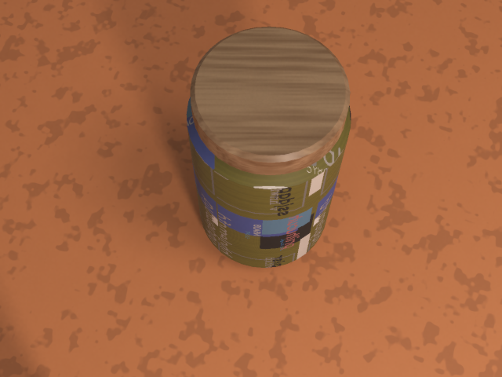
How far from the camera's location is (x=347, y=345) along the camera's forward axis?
14.51 inches

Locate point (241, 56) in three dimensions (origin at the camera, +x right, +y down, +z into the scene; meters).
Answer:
(-0.004, -0.054, 0.294)

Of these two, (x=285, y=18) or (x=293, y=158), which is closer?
(x=293, y=158)

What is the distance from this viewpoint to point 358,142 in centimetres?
41.9

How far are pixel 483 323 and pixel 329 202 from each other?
109 mm

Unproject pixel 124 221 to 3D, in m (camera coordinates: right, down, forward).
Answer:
(-0.070, 0.018, 0.397)

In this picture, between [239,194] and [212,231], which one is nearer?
[239,194]

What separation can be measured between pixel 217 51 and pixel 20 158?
0.563 feet

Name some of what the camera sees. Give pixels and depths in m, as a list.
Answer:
- jar (267, 142): 0.277 m

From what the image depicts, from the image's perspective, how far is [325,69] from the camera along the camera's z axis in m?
0.29

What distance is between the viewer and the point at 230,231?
1.130 ft

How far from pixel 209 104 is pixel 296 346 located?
147mm

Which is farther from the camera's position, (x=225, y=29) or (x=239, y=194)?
(x=225, y=29)

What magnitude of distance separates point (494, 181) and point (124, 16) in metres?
0.25

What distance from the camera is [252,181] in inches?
11.43

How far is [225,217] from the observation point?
0.33 meters

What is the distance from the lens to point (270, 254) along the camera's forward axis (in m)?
0.36

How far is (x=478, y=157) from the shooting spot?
0.41m
